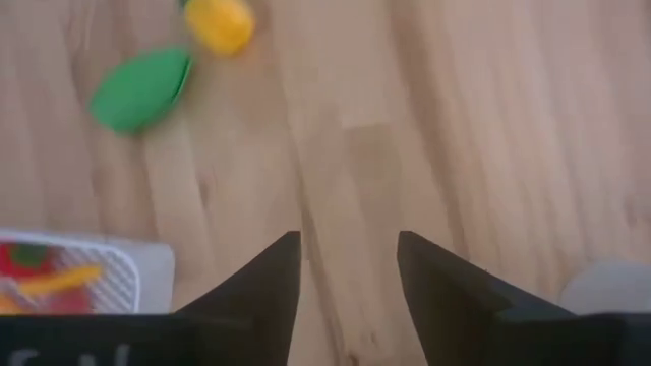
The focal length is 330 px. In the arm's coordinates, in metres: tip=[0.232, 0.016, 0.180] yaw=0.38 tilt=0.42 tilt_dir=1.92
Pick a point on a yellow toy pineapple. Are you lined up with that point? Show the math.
Yellow toy pineapple: pixel (220, 20)
Going straight down, the gripper lands at: (331, 218)
Error right in the picture ≈ -0.091 m
Error up in the picture ≈ 0.158 m
Picture right, in the arm's axes = (cos(yaw), sin(yaw)) = (cos(0.38), sin(0.38)) = (0.929, 0.371)
Picture up, in the arm's axes = (-sin(yaw), cos(yaw)) = (-0.371, 0.929)
Move = error right × picture right + error up × picture up = -0.091 × (0.929, 0.371) + 0.158 × (-0.371, 0.929) = (-0.143, 0.113) m
New position = tip + move = (0.232, 0.016) + (-0.143, 0.113) = (0.089, 0.129) m
Length of the move = √((-0.143)² + 0.113²) = 0.182 m
Lined up (within 0.02 m)? 0.182 ≥ 0.02, so no
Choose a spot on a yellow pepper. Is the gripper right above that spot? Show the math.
Yellow pepper: pixel (44, 285)
Going straight down, the gripper lands at: (331, 218)
Error right in the picture ≈ -0.236 m
Error up in the picture ≈ -0.054 m
Picture right, in the arm's axes = (cos(yaw), sin(yaw)) = (cos(0.38), sin(0.38)) = (0.929, 0.371)
Picture up, in the arm's axes = (-sin(yaw), cos(yaw)) = (-0.371, 0.929)
Move = error right × picture right + error up × picture up = -0.236 × (0.929, 0.371) + (-0.054) × (-0.371, 0.929) = (-0.199, -0.138) m
New position = tip + move = (0.232, 0.016) + (-0.199, -0.138) = (0.033, -0.122) m
Length of the move = √((-0.199)² + (-0.138)²) = 0.242 m
Lined up (within 0.02 m)? 0.242 ≥ 0.02, so no
